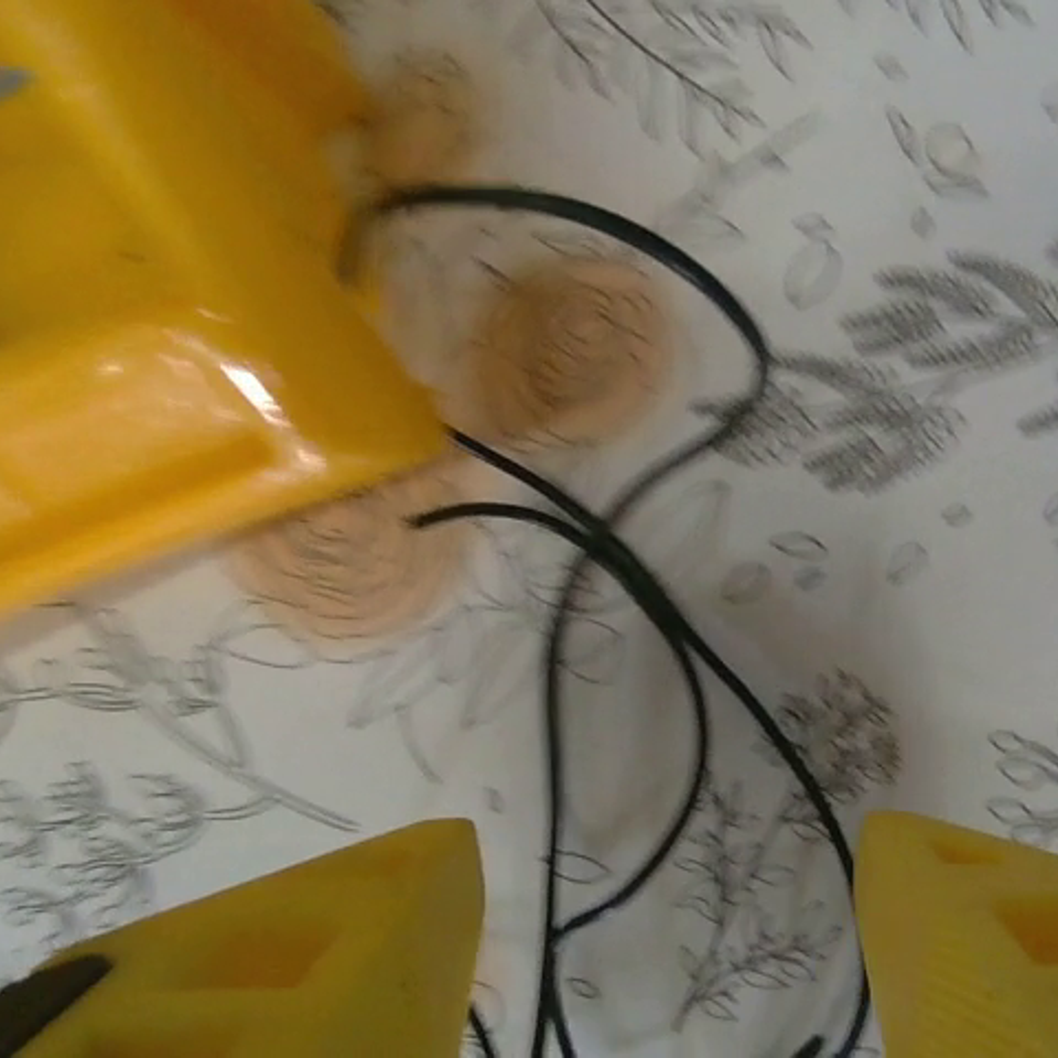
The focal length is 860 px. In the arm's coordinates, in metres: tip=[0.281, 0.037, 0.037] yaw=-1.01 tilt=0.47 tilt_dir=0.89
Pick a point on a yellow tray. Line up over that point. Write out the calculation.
Yellow tray: at (179, 384)
Spot straight below the gripper: (697, 785)
Error right in the image: about -0.044 m
Error up in the image: about 0.050 m
Image right, in the arm's axes = (cos(yaw), sin(yaw)) = (cos(-1.01), sin(-1.01)) = (0.532, -0.847)
Image up, in the arm's axes = (-sin(yaw), cos(yaw)) = (0.847, 0.532)
Move = error right * image right + error up * image up = -0.044 * (0.532, -0.847) + 0.050 * (0.847, 0.532) = (0.019, 0.064) m
Goal = tip + move = (0.281, 0.037) + (0.019, 0.064) = (0.300, 0.101) m
Length of the move = sqrt(0.019^2 + 0.064^2) = 0.067 m
Lined up before the move (within 0.02 m)? 0.067 >= 0.02, so no
